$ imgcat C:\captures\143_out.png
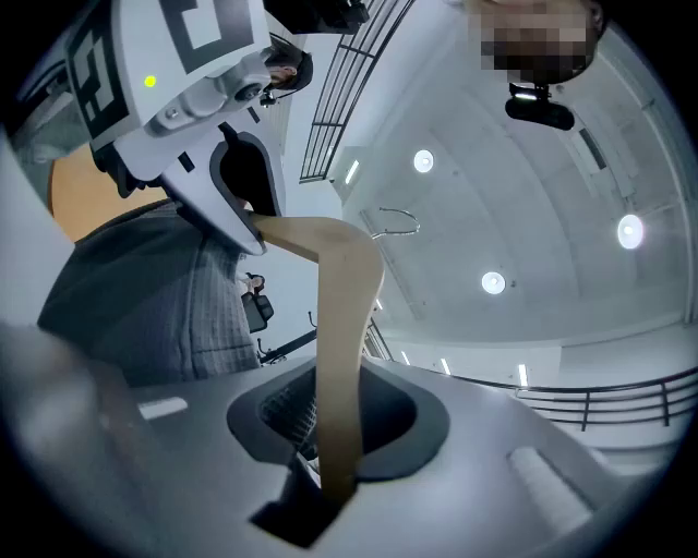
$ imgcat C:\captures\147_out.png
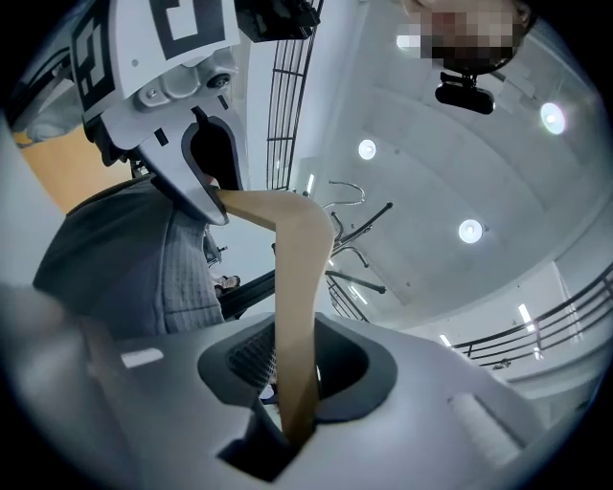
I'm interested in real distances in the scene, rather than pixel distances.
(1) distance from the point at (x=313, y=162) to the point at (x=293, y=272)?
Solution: 5.65m
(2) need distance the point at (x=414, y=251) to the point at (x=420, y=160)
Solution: 2.86m
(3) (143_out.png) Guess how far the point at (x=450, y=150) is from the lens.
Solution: 3.16m
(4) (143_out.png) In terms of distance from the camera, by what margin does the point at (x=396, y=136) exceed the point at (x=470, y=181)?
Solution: 0.54m
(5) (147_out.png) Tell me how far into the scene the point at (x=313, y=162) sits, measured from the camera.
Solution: 4.91m
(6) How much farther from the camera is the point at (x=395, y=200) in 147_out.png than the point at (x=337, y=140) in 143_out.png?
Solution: 0.66m
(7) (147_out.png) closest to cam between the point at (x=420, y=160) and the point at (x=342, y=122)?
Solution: The point at (x=420, y=160)
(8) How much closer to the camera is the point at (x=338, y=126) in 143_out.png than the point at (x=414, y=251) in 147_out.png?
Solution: 1.14m
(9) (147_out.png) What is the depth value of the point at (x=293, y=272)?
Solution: 0.10m
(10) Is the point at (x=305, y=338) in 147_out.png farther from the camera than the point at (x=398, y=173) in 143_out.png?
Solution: No
